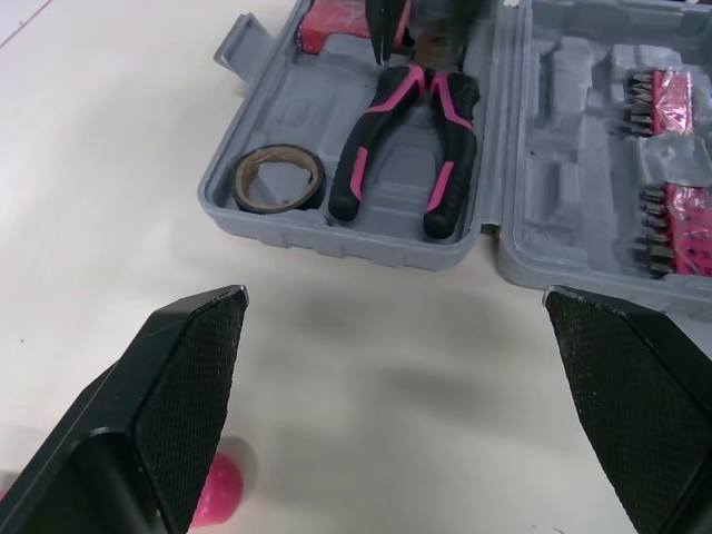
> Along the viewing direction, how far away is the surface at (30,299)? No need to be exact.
19cm
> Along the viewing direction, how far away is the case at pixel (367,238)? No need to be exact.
17cm
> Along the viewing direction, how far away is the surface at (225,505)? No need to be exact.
14cm
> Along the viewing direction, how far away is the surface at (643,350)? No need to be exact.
7cm
